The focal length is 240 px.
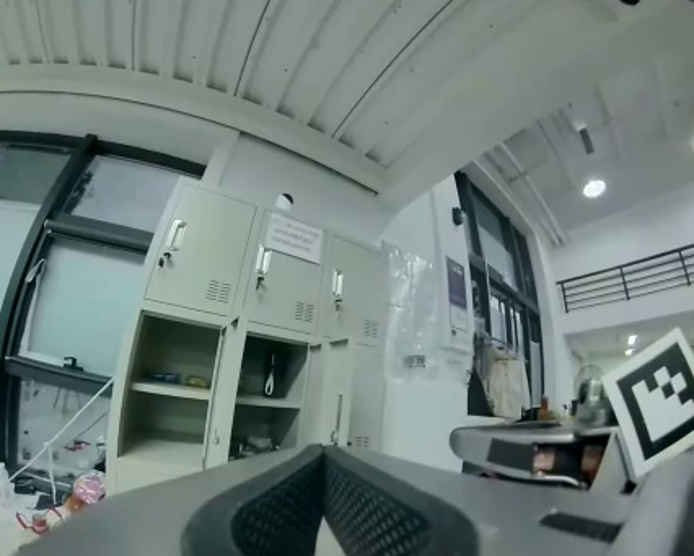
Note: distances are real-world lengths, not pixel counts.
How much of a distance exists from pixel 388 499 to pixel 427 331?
1.255m

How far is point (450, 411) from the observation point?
100.9 centimetres

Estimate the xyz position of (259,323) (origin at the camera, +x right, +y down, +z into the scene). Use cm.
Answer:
(-27.2, 13.8, 72.9)

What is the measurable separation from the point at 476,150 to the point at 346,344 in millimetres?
1523

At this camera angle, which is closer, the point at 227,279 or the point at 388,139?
the point at 227,279

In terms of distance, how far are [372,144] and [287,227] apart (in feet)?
4.249

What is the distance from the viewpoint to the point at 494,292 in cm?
348.4

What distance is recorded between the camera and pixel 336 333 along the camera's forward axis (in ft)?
2.857

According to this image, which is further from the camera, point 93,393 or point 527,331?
point 527,331

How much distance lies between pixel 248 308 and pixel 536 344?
535.4cm

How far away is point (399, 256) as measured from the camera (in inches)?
49.38

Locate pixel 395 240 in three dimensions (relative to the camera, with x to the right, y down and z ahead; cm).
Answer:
(37.4, -29.5, 194.6)

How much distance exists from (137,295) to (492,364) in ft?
9.089

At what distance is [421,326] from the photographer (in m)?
1.225

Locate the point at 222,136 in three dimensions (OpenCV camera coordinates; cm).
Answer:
(-76.0, -93.6, 140.0)

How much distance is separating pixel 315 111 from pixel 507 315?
3.757m

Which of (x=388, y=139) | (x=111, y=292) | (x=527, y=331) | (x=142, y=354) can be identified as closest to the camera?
(x=142, y=354)

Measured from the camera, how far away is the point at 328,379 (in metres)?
0.639

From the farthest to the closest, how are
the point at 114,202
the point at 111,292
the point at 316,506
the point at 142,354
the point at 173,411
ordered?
the point at 114,202 → the point at 111,292 → the point at 173,411 → the point at 142,354 → the point at 316,506

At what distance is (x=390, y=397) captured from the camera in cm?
89.9

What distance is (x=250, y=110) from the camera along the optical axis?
4.799 ft

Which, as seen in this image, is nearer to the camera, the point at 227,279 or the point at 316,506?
the point at 316,506

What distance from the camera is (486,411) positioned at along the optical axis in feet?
6.004
